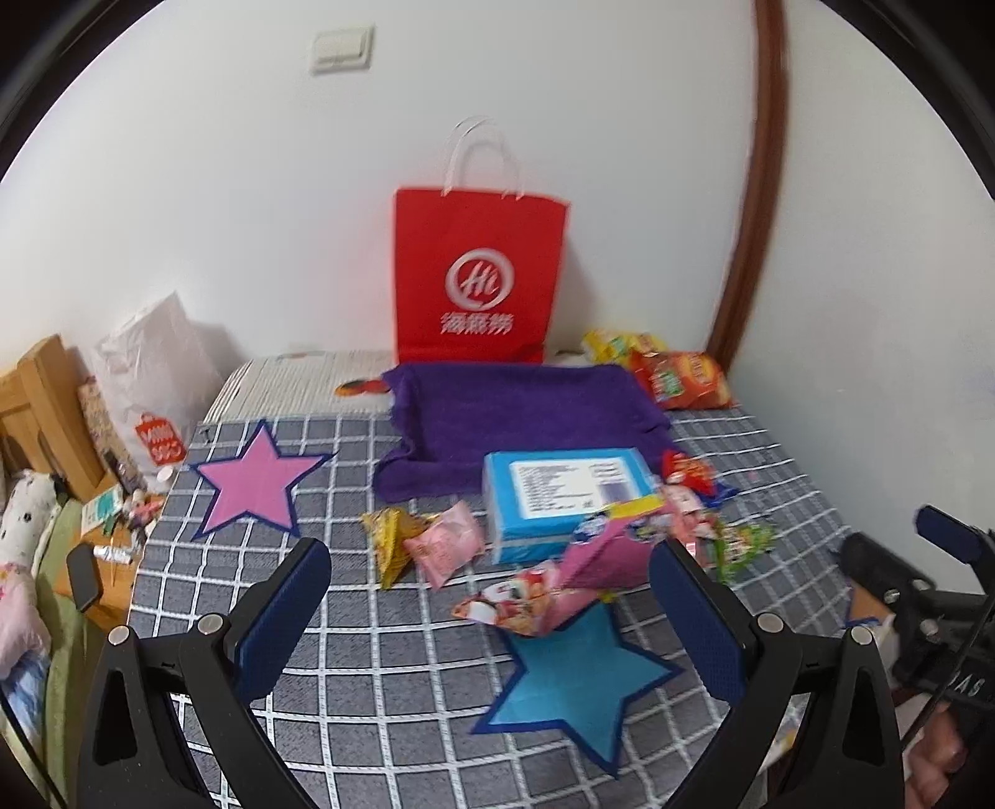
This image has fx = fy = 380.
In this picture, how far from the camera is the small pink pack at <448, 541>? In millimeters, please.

Roughly 308 millimeters

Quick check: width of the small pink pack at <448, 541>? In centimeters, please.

Roughly 4.5 centimeters

